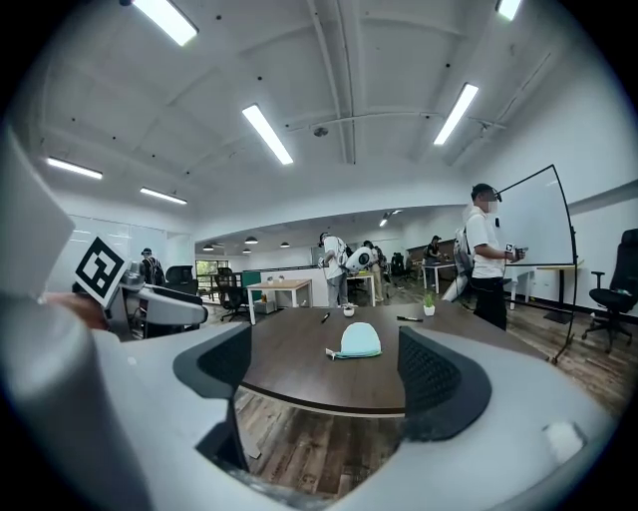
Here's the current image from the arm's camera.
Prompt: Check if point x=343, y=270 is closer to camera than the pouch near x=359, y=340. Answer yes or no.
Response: No.

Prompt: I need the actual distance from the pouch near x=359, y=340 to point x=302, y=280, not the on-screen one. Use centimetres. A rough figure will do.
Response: That's roughly 246 centimetres.

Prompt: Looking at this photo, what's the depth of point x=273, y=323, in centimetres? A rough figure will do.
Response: Point x=273, y=323 sits about 83 centimetres away.

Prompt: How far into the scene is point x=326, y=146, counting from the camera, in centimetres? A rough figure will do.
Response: Close to 279 centimetres.

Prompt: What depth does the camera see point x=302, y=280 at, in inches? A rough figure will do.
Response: Point x=302, y=280 sits about 115 inches away.

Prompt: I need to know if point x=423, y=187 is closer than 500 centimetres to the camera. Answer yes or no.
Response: Yes.

